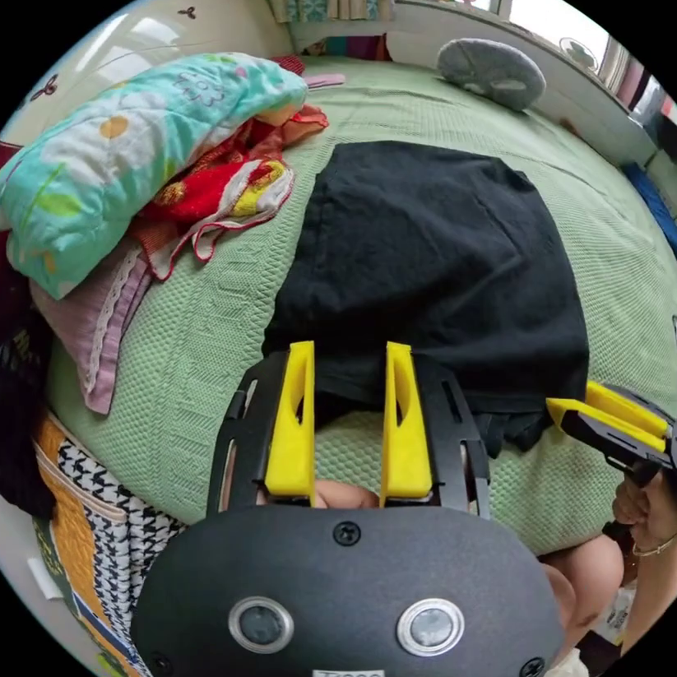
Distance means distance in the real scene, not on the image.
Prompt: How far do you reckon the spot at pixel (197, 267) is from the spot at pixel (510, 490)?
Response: Approximately 38.3 centimetres.

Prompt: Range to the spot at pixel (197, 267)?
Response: Approximately 22.3 centimetres.

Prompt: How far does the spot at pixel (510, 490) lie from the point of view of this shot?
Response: Approximately 13.9 centimetres.

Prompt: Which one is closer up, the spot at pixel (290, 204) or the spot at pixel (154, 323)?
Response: The spot at pixel (154, 323).

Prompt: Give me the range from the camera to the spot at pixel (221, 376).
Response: Approximately 18.9 centimetres.

